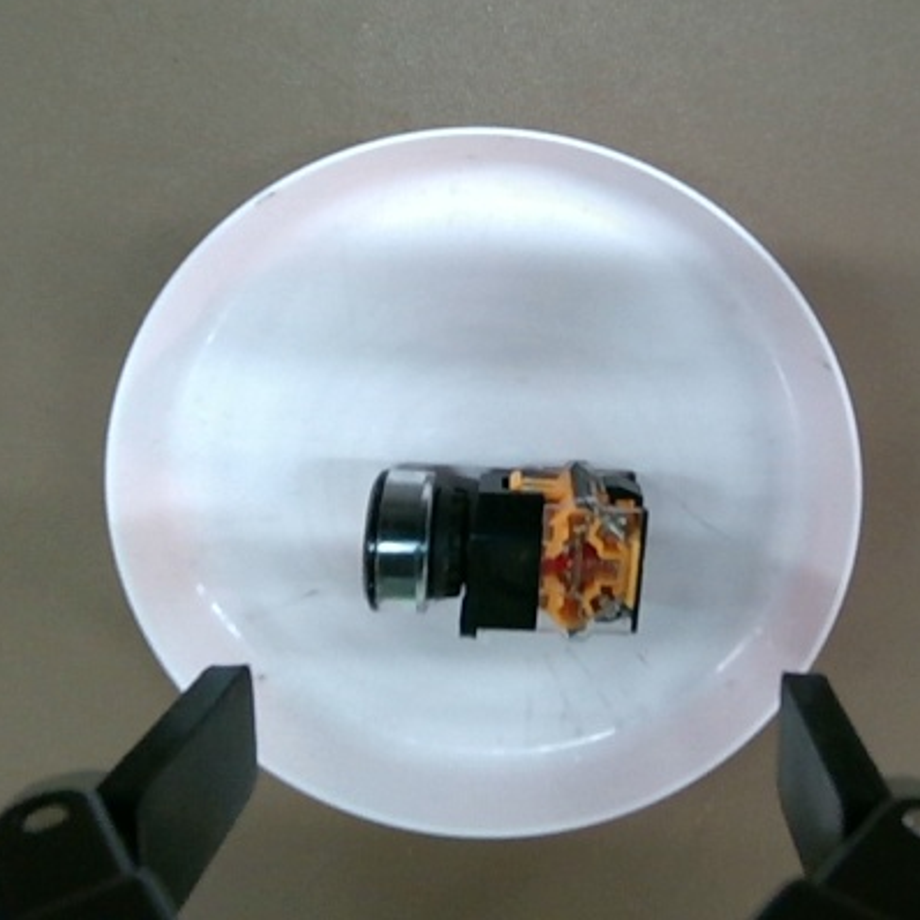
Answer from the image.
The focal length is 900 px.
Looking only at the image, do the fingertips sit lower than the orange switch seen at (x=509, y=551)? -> Yes.
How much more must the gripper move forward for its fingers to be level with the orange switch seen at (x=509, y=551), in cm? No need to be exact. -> About 4 centimeters, forward only.
